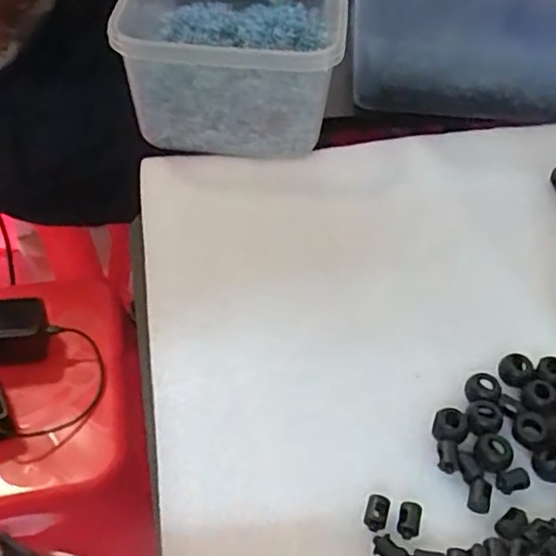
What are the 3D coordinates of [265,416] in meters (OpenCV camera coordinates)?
(-0.006, 0.068, 0.317)

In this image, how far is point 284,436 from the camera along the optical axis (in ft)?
1.017

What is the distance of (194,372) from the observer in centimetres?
33.2

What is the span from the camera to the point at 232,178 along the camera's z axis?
0.456 m

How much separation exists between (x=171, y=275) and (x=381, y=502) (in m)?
0.178

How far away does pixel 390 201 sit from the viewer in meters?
0.433

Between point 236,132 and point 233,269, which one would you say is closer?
point 233,269

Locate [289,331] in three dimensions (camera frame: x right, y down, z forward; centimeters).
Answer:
(0.7, 3.0, 36.0)

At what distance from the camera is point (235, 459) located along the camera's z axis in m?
0.300

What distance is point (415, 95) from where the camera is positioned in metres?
0.515

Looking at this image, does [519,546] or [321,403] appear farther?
[321,403]

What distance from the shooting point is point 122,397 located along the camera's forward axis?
0.653 metres

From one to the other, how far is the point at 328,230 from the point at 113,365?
35.0 centimetres

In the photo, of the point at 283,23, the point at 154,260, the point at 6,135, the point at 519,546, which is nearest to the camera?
the point at 519,546

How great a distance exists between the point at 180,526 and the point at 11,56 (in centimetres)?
67.1

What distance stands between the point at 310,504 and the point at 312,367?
0.078m

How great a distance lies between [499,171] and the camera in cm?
46.0

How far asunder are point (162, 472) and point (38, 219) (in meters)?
0.672

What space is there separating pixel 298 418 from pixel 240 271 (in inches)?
4.26

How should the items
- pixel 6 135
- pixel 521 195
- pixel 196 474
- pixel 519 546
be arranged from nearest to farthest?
pixel 519 546 < pixel 196 474 < pixel 521 195 < pixel 6 135

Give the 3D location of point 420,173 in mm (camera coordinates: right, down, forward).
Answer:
(101, -75, 457)

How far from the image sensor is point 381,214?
42.4 centimetres

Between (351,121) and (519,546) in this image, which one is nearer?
(519,546)
